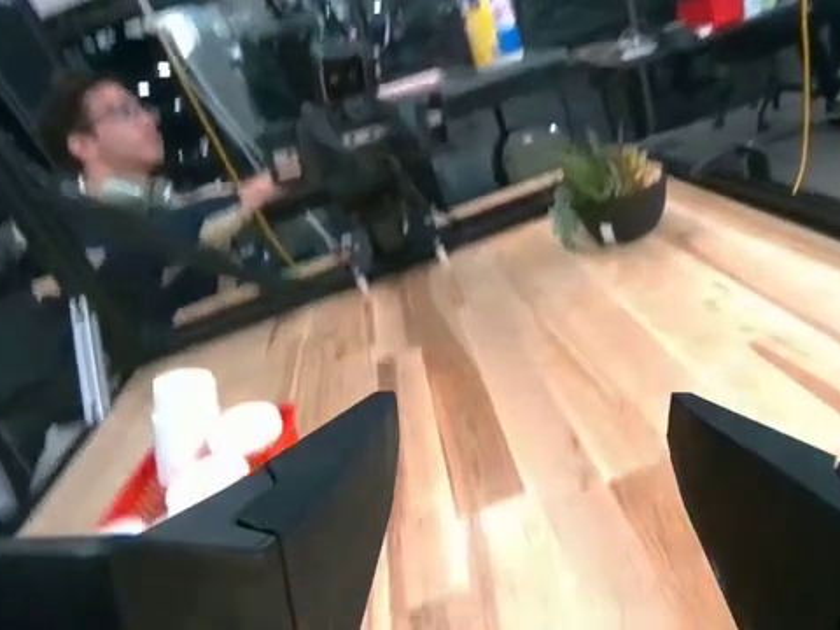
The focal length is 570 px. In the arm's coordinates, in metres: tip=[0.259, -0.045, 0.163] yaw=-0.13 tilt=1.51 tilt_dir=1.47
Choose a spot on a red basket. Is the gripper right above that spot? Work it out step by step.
Red basket: at (137, 504)
Where the gripper would land: below the image
Offset right in the image: about -0.298 m
Offset up in the image: about 0.198 m
Image right, in the arm's axes = (cos(yaw), sin(yaw)) = (cos(-0.13), sin(-0.13)) = (0.992, -0.130)
Image up, in the arm's axes = (-sin(yaw), cos(yaw)) = (0.130, 0.992)
Move = offset right * image right + offset up * image up = -0.298 * (0.992, -0.130) + 0.198 * (0.130, 0.992) = (-0.270, 0.235) m
New position = tip + move = (0.259, -0.045) + (-0.270, 0.235) = (-0.011, 0.190) m
Distance to move = sqrt((-0.270)^2 + 0.235^2) = 0.358 m
Lined up (within 0.02 m)? 0.358 >= 0.02, so no
